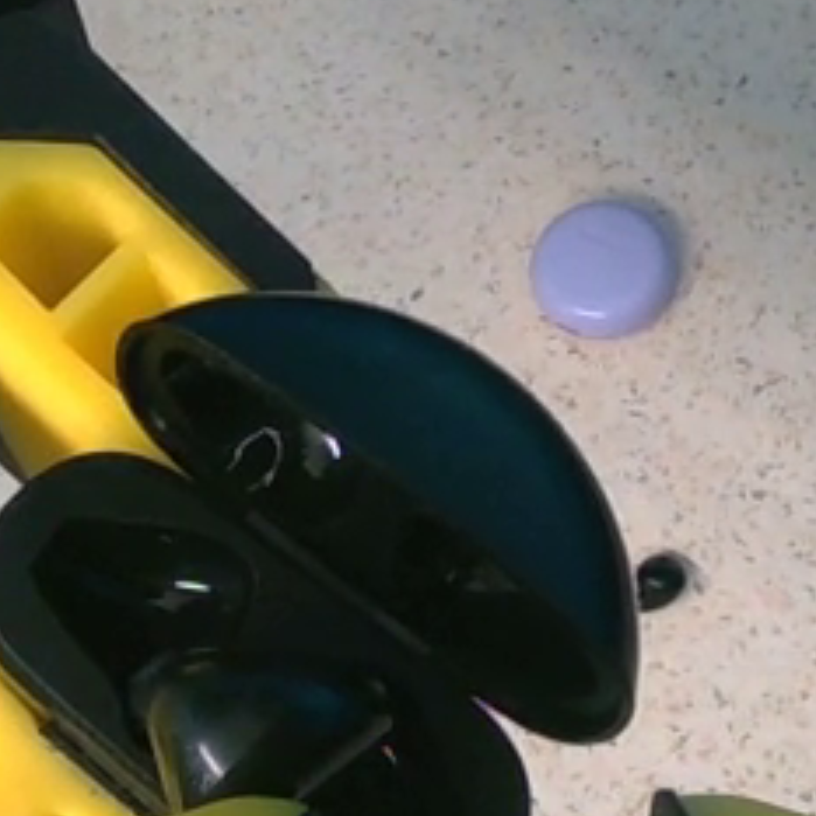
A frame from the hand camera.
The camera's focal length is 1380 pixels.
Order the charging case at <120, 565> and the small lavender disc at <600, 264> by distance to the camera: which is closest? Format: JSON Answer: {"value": "charging case"}
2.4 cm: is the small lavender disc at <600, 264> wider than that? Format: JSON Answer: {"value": true}
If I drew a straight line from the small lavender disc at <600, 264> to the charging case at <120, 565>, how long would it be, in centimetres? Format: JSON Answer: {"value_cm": 36.3}
